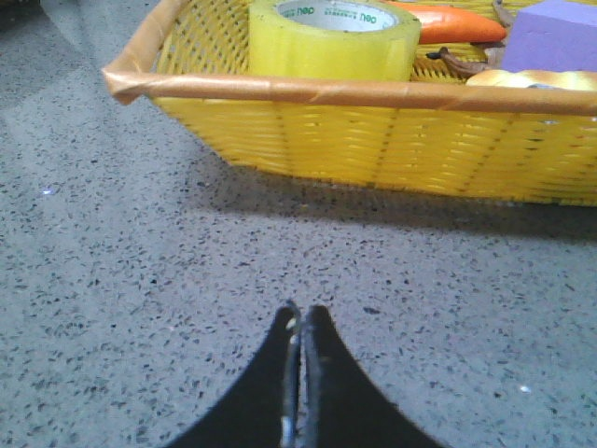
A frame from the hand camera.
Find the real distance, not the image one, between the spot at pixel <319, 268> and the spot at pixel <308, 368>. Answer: Approximately 10.4 cm.
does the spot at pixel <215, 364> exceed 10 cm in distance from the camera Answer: Yep.
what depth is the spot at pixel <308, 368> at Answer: Approximately 9.0 cm.
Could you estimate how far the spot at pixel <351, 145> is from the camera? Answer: Approximately 19.7 cm.
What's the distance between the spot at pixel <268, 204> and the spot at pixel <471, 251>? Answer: Approximately 9.8 cm.
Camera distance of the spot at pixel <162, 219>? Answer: Approximately 21.1 cm.
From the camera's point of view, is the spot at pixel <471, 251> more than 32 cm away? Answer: Nope.
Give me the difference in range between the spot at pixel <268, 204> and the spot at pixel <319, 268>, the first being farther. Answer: Approximately 3.2 cm.
